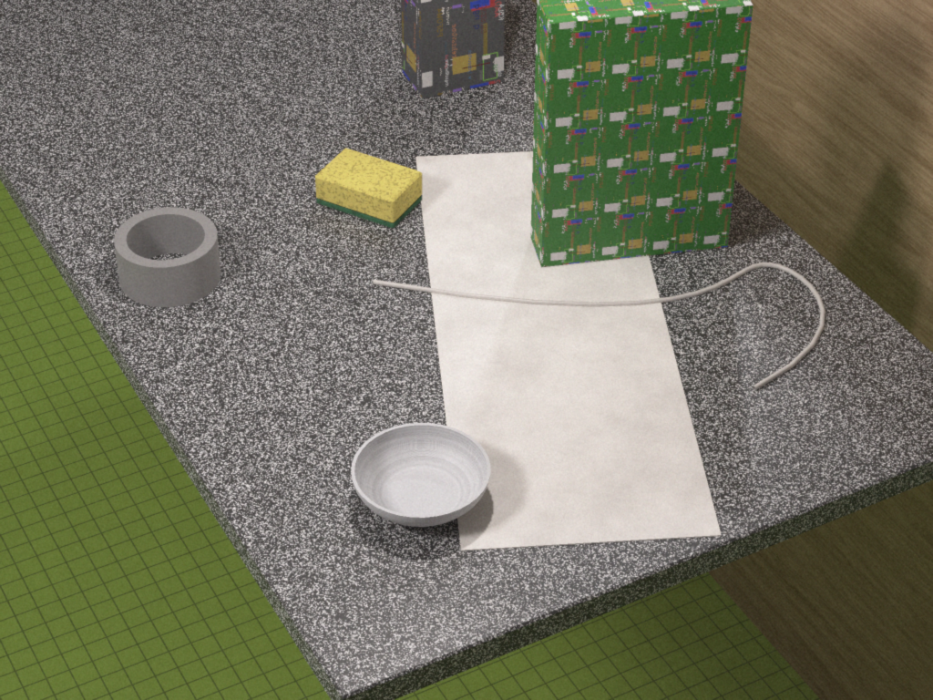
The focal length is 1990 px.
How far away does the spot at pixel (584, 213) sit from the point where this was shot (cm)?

approx. 194 centimeters

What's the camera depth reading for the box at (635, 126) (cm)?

approx. 189 centimeters

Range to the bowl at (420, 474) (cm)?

approx. 174 centimeters

